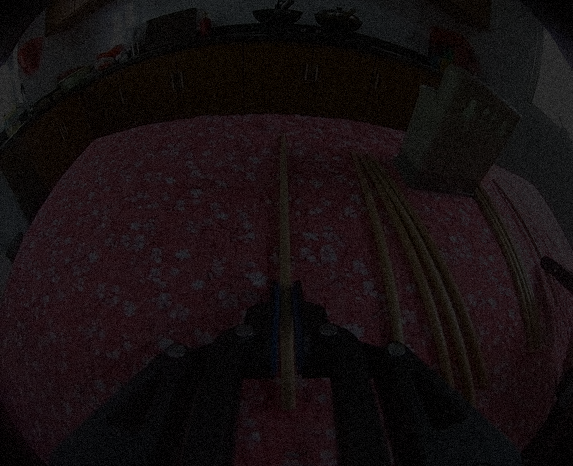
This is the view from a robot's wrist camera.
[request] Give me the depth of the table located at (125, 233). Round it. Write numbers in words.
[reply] fifteen centimetres
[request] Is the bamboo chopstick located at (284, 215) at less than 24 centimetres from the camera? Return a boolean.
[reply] true
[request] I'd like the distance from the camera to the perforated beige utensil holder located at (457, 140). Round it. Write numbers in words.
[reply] sixteen centimetres
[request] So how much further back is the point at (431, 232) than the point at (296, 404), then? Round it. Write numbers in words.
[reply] eight centimetres
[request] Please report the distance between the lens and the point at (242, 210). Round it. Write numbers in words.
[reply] seventeen centimetres
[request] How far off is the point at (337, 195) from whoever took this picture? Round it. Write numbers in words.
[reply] nineteen centimetres
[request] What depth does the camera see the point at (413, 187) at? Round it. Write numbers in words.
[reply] twenty-one centimetres
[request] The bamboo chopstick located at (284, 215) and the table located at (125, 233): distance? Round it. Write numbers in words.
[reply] thirteen centimetres
